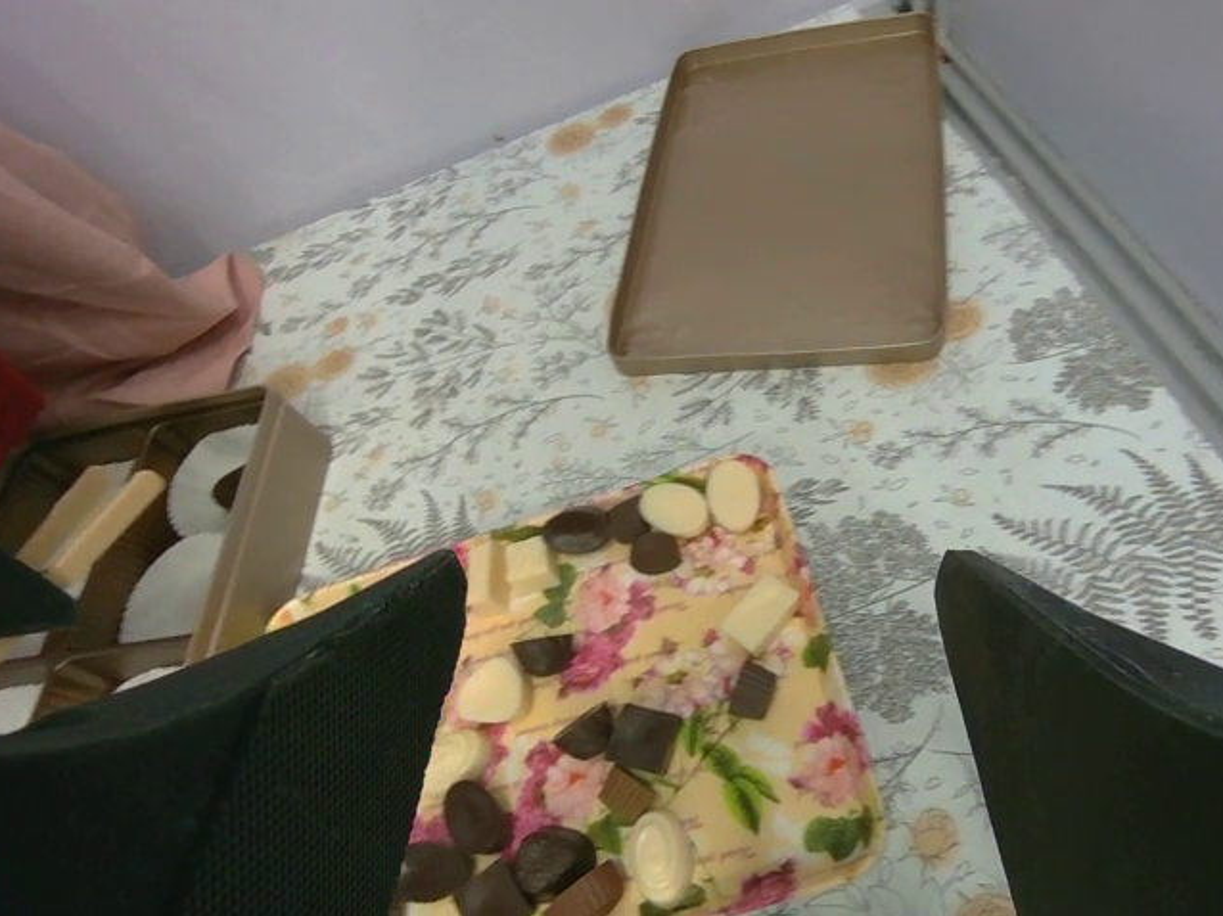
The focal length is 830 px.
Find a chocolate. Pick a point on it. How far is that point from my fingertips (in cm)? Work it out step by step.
Where the fingertips would meet: at (703, 571), depth: about 14.9 cm
Chocolate: at (476, 819), depth: about 36.7 cm
Ahead = object depth - fingertip depth = 36.7 - 14.9 = 21.8 cm
Right of the fingertips: about -10.2 cm
Down from the fingertips: about 13.8 cm
Total distance = sqrt(ahead^2 + right^2 + down^2) = sqrt(21.8^2 + (-10.2)^2 + 13.8^2) = 27.7 cm
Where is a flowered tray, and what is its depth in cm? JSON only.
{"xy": [769, 794], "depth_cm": 35.9}
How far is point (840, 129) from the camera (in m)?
0.580
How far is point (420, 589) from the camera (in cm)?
12.6
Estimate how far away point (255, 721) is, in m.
0.081
